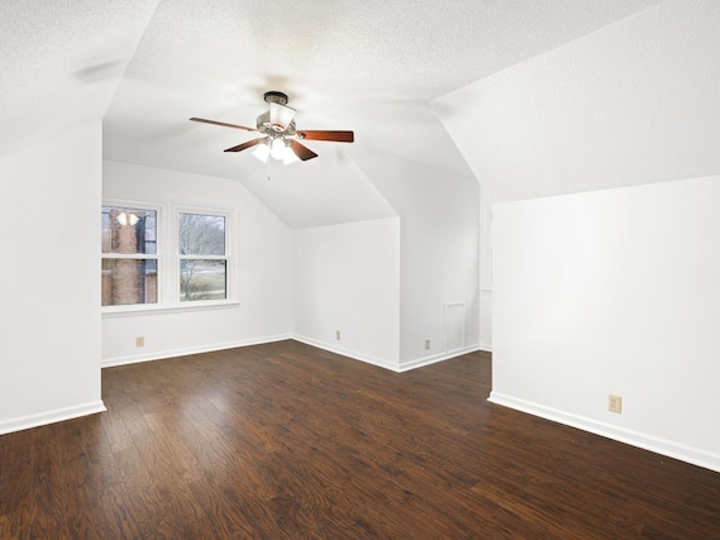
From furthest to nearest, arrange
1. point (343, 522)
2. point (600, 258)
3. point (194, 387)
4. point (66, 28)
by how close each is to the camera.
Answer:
point (194, 387) > point (600, 258) > point (343, 522) > point (66, 28)

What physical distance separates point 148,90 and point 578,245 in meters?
3.29

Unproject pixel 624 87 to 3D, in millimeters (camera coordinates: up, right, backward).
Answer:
(986, 1434, -2002)

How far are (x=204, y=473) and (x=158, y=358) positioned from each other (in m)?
3.10

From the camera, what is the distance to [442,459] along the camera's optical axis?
2.36m

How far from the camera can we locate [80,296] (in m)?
3.10

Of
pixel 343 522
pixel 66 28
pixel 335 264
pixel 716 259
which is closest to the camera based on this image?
pixel 66 28

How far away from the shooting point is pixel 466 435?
8.83 feet

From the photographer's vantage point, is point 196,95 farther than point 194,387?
No

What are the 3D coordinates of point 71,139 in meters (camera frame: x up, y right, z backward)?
(1.01, -2.24, -3.03)

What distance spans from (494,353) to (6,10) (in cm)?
350

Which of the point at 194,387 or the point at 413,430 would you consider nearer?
the point at 413,430

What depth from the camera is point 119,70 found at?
2.18 metres

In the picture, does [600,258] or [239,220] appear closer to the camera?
[600,258]

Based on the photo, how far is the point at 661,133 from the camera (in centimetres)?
212

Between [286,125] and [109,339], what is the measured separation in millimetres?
3567

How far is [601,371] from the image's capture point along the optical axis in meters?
2.69

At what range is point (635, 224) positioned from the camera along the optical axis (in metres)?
2.50

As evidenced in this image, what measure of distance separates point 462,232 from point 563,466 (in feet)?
10.8

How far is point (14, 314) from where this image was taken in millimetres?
2867

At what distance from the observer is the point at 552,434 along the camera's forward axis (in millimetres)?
2691

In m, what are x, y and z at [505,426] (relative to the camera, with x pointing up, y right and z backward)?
(-1.19, 1.10, -2.83)

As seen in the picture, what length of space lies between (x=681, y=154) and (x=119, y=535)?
3545 millimetres
